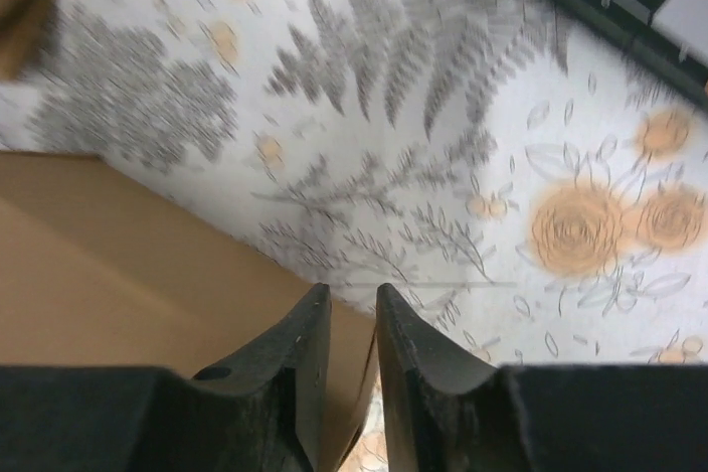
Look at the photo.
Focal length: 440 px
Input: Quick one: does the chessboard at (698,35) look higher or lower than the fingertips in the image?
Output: Higher
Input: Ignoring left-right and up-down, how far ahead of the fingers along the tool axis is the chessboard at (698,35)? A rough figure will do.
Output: Approx. 3 inches
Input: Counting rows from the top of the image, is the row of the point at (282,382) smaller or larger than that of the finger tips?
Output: Larger
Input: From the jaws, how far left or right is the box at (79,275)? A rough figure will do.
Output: Left 4 inches
